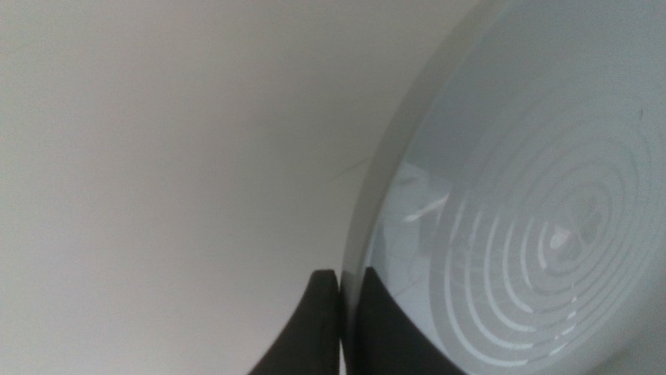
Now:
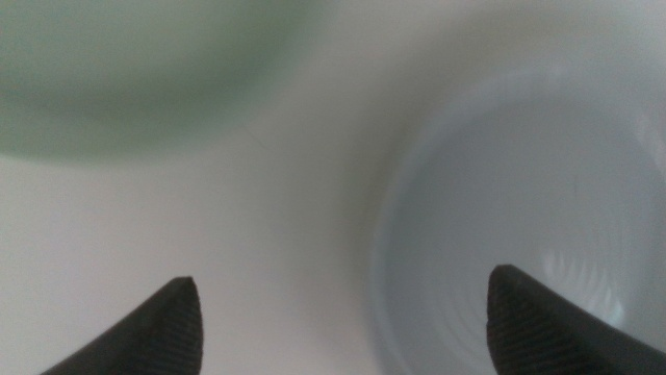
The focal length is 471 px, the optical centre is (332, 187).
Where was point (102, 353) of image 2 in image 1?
on the gripper
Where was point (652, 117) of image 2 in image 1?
out of view
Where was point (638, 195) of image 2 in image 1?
out of view
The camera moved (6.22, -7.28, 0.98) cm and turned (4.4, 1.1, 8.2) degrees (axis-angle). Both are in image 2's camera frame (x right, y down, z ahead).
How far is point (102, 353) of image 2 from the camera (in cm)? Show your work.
Match in image 1: it moves with the camera, so can't triangulate
Depth by eye ≈ 8.3 cm
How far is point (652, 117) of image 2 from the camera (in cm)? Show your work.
Match in image 1: out of view, so can't triangulate
Depth by eye ≈ 23.1 cm
